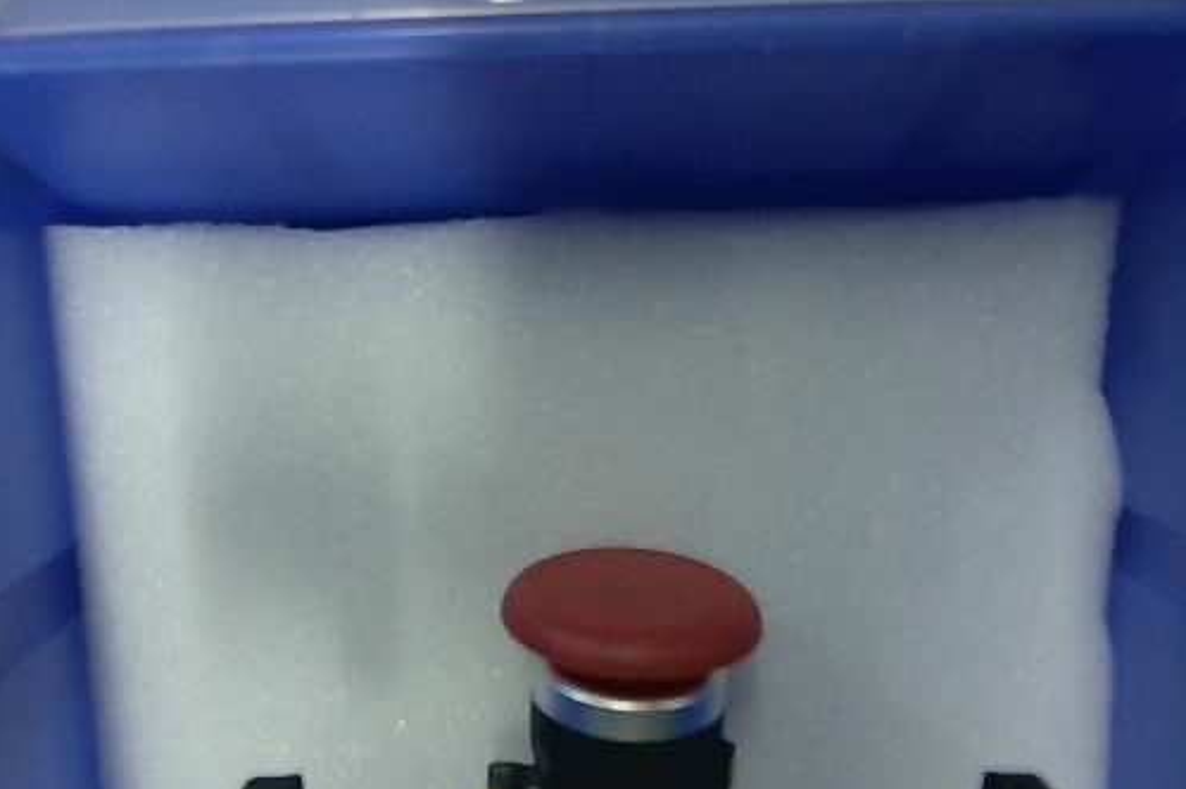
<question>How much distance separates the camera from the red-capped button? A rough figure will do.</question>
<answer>approximately 16 cm</answer>
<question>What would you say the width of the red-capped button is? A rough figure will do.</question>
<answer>approximately 4 cm</answer>
